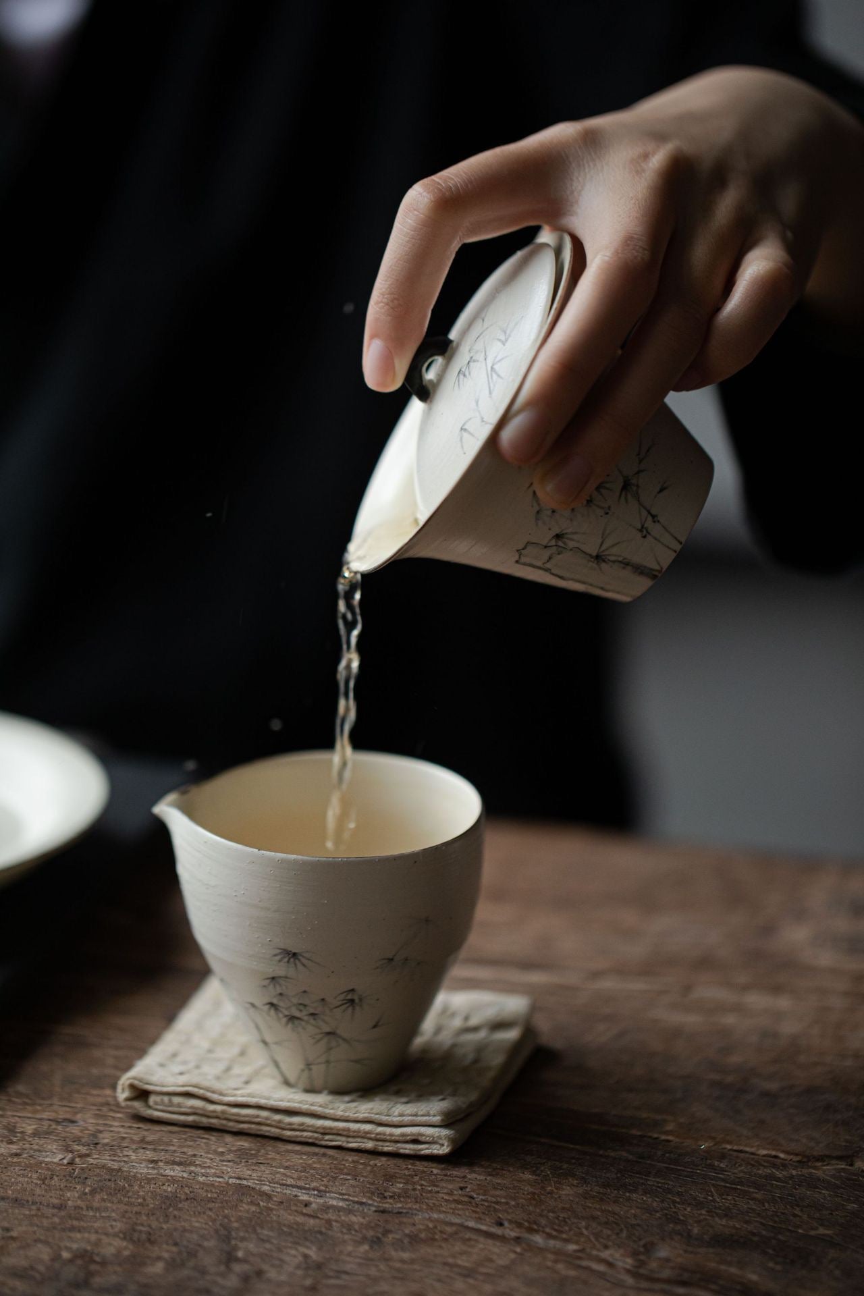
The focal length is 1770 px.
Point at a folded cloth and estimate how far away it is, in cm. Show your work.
Pixel: (354, 1120)
Opposite edges: (117, 1089), (517, 1069)
Span in the image = sqrt((517 - 117)**2 + (1089 - 1069)**2) = 400 px
True span ~ 10.7 cm
Depth = focal length * true span / span in the image = 1770 * 10.7 / 400 = 47.3 cm
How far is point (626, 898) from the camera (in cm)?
60.6
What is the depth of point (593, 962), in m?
0.56
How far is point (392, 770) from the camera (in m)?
0.51
